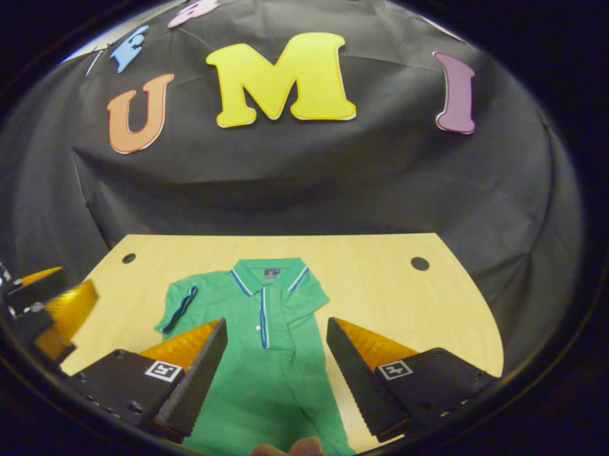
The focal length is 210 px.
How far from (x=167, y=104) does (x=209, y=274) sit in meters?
0.557

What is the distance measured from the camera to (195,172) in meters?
0.496

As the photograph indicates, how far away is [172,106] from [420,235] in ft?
2.788

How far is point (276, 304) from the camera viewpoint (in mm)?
339

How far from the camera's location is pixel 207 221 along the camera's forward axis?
23.57 inches

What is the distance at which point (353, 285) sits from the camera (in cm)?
40.4

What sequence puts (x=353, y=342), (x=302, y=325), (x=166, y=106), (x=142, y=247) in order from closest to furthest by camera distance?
(x=353, y=342)
(x=302, y=325)
(x=166, y=106)
(x=142, y=247)

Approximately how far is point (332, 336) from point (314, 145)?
44.4 cm

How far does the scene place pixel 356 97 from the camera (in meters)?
0.361

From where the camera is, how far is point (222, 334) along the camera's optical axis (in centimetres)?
12.3

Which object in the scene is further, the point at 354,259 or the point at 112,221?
the point at 112,221

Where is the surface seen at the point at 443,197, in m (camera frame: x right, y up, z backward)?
(0.419, 0.103, -0.499)

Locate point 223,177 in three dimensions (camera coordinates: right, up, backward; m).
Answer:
(-0.215, 0.158, -0.507)

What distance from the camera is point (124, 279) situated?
0.356 meters

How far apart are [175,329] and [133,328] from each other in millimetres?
106

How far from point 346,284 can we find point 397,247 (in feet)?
0.696

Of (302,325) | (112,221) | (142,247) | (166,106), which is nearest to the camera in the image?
(302,325)

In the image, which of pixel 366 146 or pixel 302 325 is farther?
pixel 366 146

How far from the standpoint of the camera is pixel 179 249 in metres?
0.490

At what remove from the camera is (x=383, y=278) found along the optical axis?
16.43 inches

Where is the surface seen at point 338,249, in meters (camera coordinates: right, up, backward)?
(0.087, -0.062, -0.512)

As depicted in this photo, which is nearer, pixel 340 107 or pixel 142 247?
pixel 340 107

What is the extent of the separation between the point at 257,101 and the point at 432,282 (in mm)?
633
